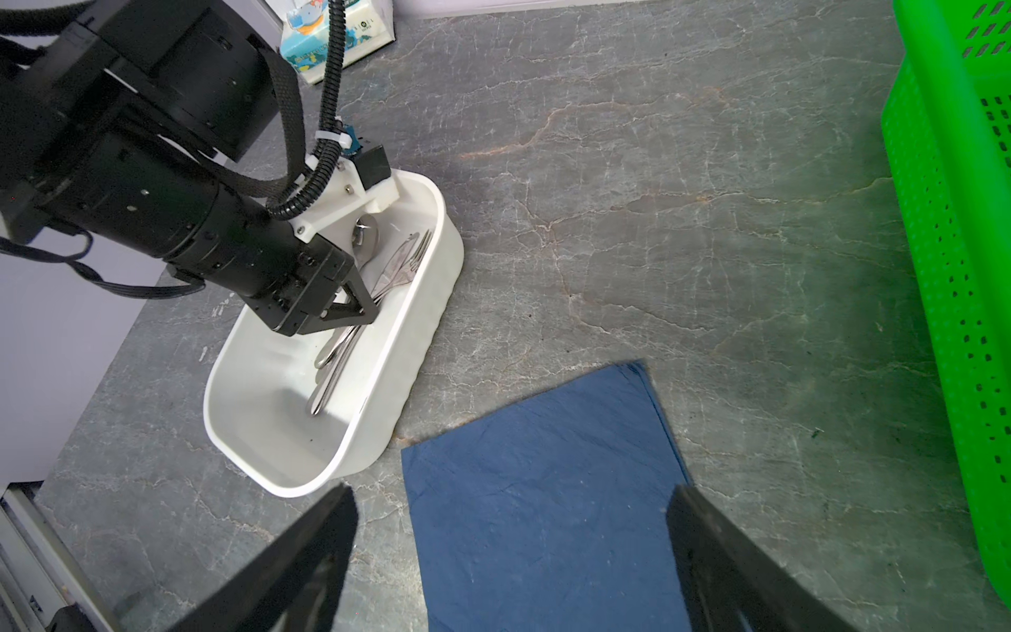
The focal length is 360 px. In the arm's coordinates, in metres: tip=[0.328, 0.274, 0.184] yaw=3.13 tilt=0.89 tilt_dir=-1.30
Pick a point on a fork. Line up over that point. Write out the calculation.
Fork: pixel (324, 389)
Where the gripper would land: (589, 473)
Gap right in the picture ≈ -0.243 m
Gap up in the picture ≈ 0.067 m
Picture right, in the arm's axes = (cos(yaw), sin(yaw)) = (cos(3.13), sin(3.13)) = (-1.000, 0.012)
Picture up, in the arm's axes = (-sin(yaw), cos(yaw)) = (-0.012, -1.000)
Move = gap right × picture right + gap up × picture up = -0.243 × (-1.000, 0.012) + 0.067 × (-0.012, -1.000) = (0.242, -0.070) m
Target = tip + move = (0.328, 0.274) + (0.242, -0.070) = (0.570, 0.204) m
Distance to move = √(0.242² + (-0.070)²) = 0.252 m
Lined up before moving (within 0.02 m)? 0.252 ≥ 0.02, so no
